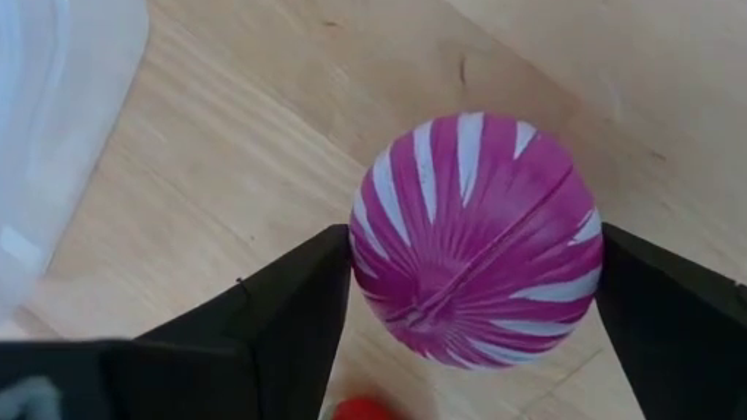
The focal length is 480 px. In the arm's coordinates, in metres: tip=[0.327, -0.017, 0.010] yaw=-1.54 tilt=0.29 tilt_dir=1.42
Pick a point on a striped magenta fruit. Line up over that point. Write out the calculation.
Striped magenta fruit: pixel (475, 240)
Spot straight below the gripper: (468, 243)
Gap right in the image ≈ 0.005 m
Gap up in the image ≈ 0.011 m
Image right, in the arm's axes = (cos(yaw), sin(yaw)) = (cos(-1.54), sin(-1.54)) = (0.031, -1.000)
Image up, in the arm's axes = (-sin(yaw), cos(yaw)) = (1.000, 0.031)
Move = gap right * image right + gap up * image up = 0.005 * (0.031, -1.000) + 0.011 * (1.000, 0.031) = (0.011, -0.005) m
New position = tip + move = (0.327, -0.017) + (0.011, -0.005) = (0.338, -0.022) m
Distance to move = sqrt(0.011^2 + (-0.005)^2) = 0.012 m
Lined up to begin with (within 0.02 m)? 0.012 < 0.02, so yes
